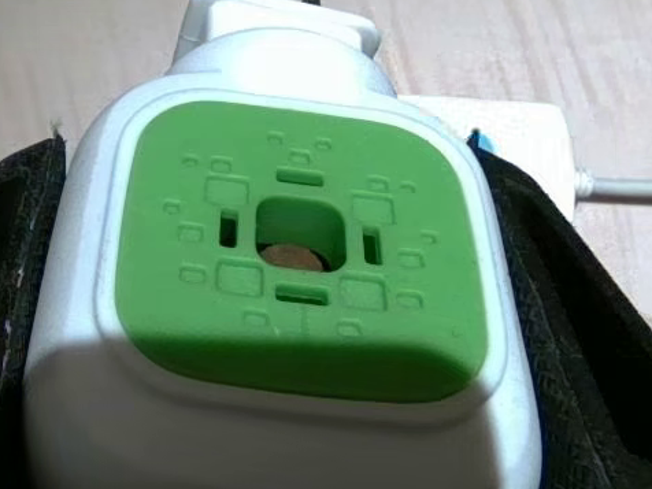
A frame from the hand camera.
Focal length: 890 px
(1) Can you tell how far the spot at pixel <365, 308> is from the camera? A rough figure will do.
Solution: About 8 centimetres.
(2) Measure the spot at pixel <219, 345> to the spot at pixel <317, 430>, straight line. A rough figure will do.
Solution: About 1 centimetre.
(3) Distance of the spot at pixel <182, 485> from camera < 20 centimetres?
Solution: Yep.
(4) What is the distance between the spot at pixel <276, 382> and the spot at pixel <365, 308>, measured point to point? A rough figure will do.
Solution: About 1 centimetre.
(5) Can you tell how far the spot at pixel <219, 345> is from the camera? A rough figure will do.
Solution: About 8 centimetres.
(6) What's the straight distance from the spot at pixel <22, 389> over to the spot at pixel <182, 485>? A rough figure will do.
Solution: About 2 centimetres.
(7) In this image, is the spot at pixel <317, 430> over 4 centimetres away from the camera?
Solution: Yep.
